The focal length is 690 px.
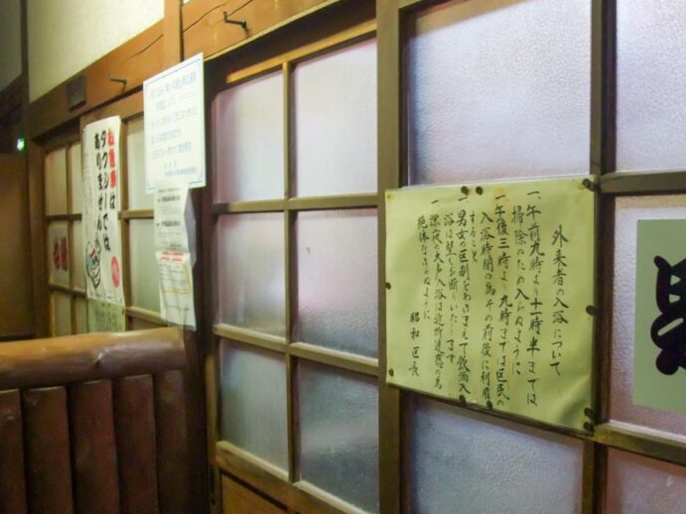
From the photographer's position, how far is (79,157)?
211 inches

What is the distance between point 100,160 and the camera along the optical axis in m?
4.56

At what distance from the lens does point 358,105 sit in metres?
2.47

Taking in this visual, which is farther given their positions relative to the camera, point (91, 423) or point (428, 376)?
point (91, 423)

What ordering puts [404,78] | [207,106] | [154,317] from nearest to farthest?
[404,78] < [207,106] < [154,317]

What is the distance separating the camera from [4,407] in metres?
2.89

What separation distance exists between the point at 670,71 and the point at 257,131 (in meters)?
1.92

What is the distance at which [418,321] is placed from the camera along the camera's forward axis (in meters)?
2.07

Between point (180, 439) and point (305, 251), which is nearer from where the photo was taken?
point (305, 251)

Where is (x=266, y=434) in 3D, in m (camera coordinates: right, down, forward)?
(-0.34, 0.80, 3.09)

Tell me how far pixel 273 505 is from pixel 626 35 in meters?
2.36

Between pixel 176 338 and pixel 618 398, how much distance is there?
2.34 meters

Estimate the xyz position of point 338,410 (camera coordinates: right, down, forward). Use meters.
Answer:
(-0.02, 0.59, 2.62)

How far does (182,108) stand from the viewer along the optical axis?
3.35 metres

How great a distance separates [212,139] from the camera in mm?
3399

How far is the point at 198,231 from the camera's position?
3.40 m

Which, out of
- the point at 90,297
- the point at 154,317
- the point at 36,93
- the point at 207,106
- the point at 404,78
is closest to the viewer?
the point at 404,78

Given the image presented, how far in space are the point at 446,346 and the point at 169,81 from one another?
2170 millimetres

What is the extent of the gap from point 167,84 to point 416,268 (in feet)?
6.45

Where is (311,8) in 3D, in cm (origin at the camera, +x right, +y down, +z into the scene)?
(-11, -88, 253)

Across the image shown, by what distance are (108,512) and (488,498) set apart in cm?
194

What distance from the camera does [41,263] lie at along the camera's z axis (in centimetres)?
623

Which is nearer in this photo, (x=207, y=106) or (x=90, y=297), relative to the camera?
(x=207, y=106)
